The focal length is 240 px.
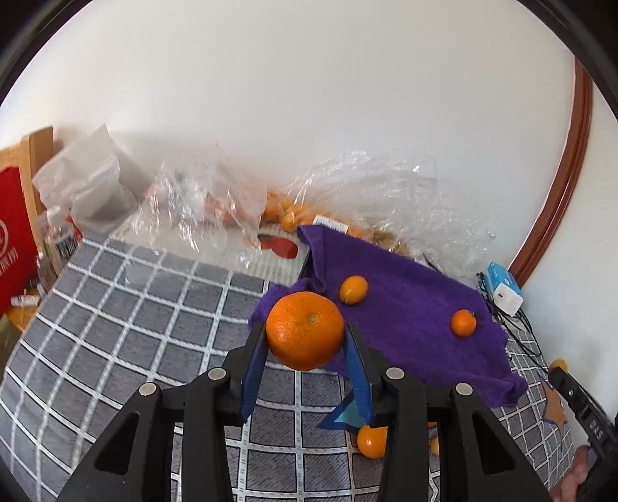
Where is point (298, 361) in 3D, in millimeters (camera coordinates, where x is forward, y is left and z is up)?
(102, 3, -42)

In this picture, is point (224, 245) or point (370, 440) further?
point (224, 245)

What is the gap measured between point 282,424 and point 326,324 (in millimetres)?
114

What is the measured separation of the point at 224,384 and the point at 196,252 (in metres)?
0.222

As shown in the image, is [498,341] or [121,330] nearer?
[121,330]

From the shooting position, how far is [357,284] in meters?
0.278

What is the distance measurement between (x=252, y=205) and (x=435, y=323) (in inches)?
12.28

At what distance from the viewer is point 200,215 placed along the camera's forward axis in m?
0.279

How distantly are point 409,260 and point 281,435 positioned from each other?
0.315 m

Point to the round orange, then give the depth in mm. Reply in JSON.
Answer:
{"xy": [462, 323], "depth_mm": 284}

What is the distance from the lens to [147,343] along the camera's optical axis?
17.1 cm

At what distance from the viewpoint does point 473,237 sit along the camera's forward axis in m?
0.384

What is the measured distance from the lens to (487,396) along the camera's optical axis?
0.657ft

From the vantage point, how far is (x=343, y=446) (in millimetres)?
150

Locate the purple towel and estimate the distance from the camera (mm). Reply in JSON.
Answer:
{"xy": [406, 305], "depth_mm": 318}

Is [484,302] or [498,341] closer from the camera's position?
[498,341]

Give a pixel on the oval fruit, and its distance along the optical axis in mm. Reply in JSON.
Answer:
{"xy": [352, 290], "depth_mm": 275}

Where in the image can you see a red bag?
[16,247]

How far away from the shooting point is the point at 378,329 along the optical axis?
0.265m

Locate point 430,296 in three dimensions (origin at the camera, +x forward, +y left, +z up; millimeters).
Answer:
(355, -209, -47)

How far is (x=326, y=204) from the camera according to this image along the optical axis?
15.60 inches
